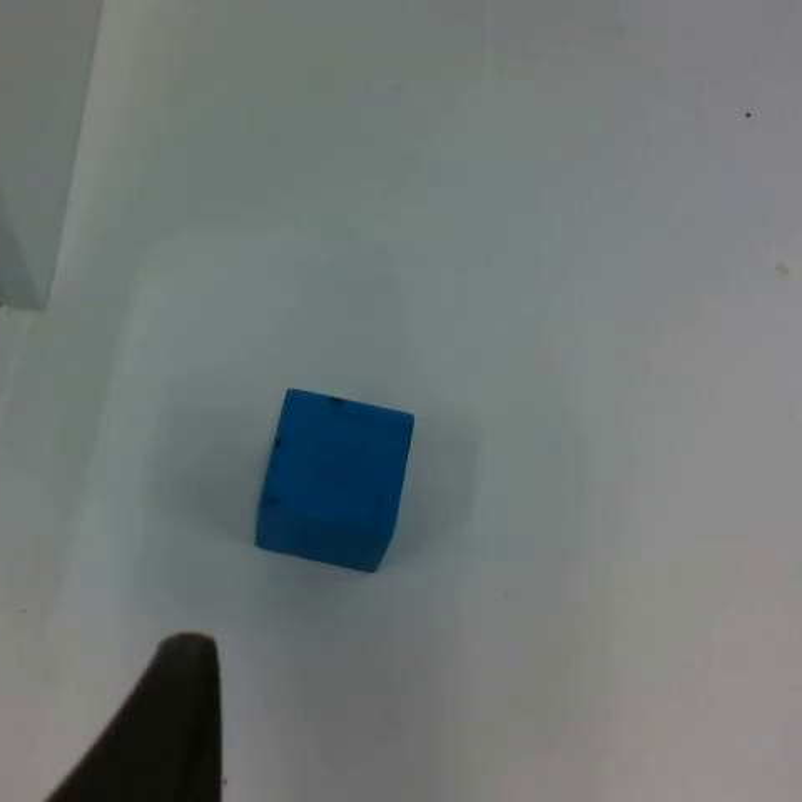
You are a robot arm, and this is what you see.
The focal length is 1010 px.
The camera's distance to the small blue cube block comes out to 15 inches.
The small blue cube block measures 2 inches across.
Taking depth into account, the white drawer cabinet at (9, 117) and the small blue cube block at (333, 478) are 7 inches apart.
